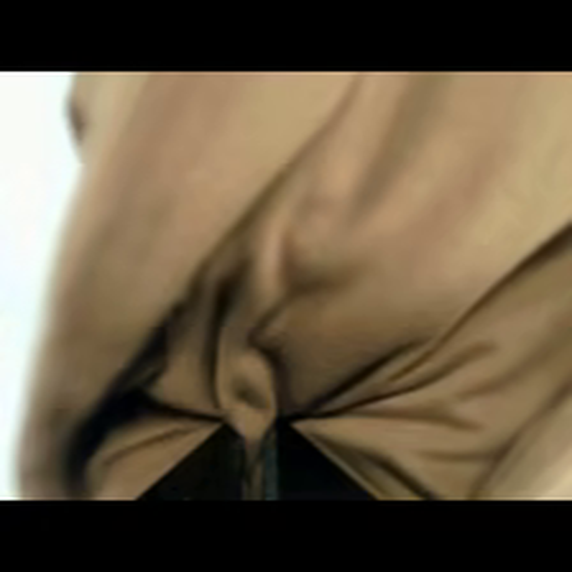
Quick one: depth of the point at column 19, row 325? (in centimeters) 21.6 cm
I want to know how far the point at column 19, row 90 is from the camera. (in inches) 7.7 in
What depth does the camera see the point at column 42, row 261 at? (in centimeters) 20.9 cm
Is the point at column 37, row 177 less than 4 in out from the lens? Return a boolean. false
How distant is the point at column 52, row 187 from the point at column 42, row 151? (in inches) 0.5 in
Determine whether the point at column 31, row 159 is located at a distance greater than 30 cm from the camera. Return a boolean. false
